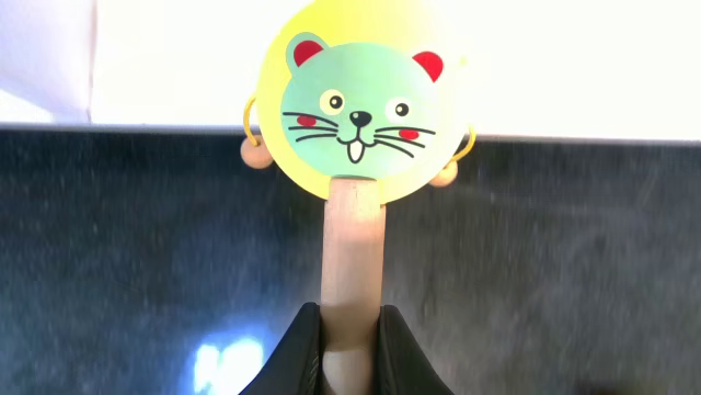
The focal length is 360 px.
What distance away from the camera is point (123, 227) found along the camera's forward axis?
0.737ft

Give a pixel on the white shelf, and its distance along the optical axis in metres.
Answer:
(570, 66), 0.187 metres

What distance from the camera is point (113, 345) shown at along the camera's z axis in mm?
218

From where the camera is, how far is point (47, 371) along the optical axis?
21.2 cm

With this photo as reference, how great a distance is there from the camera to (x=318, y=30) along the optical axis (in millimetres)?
72

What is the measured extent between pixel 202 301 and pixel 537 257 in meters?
0.24

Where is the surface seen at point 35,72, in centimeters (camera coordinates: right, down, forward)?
(-10.5, -4.3, 11.9)

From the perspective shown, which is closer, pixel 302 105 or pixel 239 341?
pixel 302 105

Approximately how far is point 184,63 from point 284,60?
103mm

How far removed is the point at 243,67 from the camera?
157mm

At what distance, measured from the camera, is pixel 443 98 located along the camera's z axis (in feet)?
0.24

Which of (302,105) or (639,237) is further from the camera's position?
(639,237)

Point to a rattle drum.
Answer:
[355,104]

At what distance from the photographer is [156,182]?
23.0 centimetres

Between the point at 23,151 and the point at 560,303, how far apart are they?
0.38 metres

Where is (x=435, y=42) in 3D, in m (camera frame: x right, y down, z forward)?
(0.017, -0.032, 0.072)

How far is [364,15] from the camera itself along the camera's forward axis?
71mm

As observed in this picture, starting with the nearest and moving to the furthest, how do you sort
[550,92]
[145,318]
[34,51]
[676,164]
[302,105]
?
1. [302,105]
2. [34,51]
3. [550,92]
4. [145,318]
5. [676,164]

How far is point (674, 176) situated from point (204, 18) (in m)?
0.36
